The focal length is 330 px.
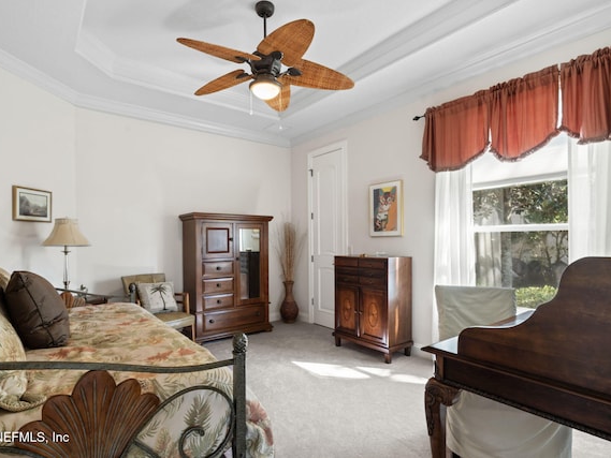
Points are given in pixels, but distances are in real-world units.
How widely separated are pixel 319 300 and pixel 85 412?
12.6 ft

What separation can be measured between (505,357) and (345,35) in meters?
2.74

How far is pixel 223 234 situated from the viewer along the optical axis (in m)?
4.06

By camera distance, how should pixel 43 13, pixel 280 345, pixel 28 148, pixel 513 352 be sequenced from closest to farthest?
pixel 513 352
pixel 43 13
pixel 28 148
pixel 280 345

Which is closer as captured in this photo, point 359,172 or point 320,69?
point 320,69

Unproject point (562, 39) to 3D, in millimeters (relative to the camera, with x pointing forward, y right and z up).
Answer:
(2495, 1903, 1413)

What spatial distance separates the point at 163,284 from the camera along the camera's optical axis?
3607 mm

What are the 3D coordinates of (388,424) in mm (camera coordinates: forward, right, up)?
(2171, 542, -1288)

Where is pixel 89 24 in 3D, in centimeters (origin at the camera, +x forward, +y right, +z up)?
(256, -174, 165)

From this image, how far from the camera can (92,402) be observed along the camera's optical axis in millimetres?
1004

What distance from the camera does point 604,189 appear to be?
7.53 feet

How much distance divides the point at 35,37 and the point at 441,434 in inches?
146

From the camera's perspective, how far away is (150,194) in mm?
3985

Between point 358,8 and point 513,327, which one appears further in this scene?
point 358,8

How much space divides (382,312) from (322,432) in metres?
1.50

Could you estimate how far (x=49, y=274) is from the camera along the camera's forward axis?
318 centimetres

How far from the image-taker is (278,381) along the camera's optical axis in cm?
281

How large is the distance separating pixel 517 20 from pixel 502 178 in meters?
1.21

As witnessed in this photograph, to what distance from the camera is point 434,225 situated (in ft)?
11.0

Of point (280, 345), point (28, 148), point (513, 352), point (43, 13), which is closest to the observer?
point (513, 352)

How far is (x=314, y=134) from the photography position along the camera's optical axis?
4.80m

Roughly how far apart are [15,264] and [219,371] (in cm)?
281

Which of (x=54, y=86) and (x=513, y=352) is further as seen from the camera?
(x=54, y=86)
